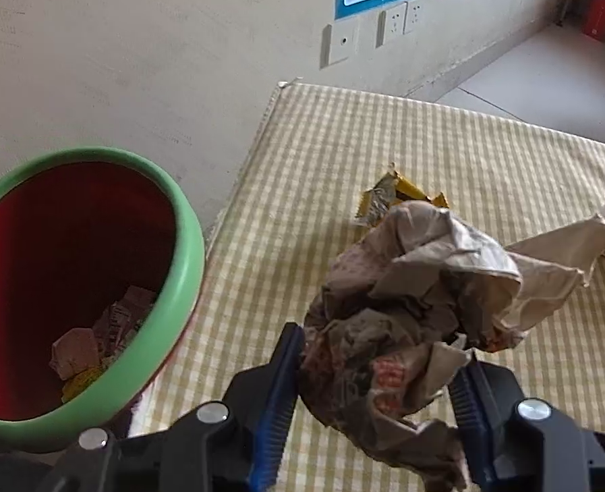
(1) Can you measure point (533, 477) to point (315, 380) in centimetres?
Solution: about 5.7 centimeters
(2) Is it the case that point (83, 253) is closer to the camera than point (471, 439)? True or false?
Solution: false
(3) camera to point (533, 477) distance pls
[centimetres]
Solution: about 5.6 centimeters
(4) From the camera's point of view, is point (433, 119) more than 20 centimeters away? True or false?
Solution: true
(5) What's the depth to point (428, 32) in centimetres?
Solution: about 94.5 centimeters
(6) how far apart point (83, 253) and point (428, 32)
[centimetres]
Solution: about 96.0 centimeters
(7) From point (596, 117), how far is point (433, 119) in centimetres?
Solution: about 129.9 centimeters
(8) From where this photo was taken, how far away is point (315, 380) in centimetres?
Solution: about 10.0 centimeters
